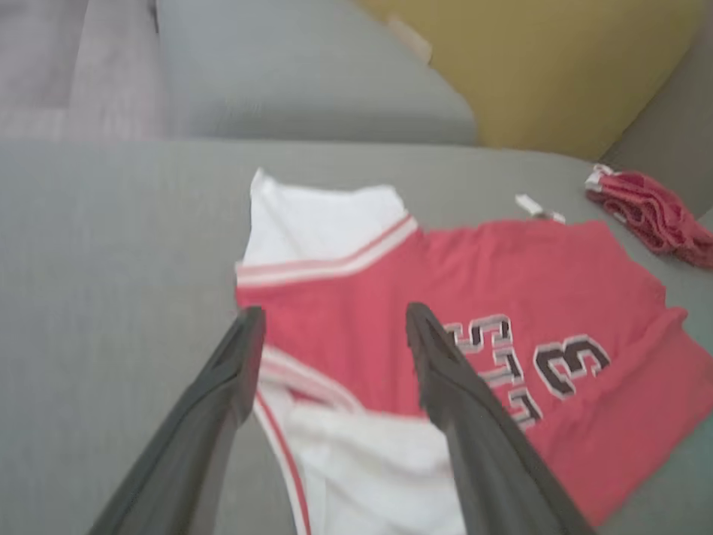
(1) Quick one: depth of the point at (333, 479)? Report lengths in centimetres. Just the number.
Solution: 17.1
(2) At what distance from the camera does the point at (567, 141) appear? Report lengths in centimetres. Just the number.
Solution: 79.3
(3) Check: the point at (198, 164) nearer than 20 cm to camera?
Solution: no
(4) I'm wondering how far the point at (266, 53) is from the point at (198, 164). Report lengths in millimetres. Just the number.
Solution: 393
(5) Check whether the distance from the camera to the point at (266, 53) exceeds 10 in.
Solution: yes
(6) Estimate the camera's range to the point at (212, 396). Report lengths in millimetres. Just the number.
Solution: 72
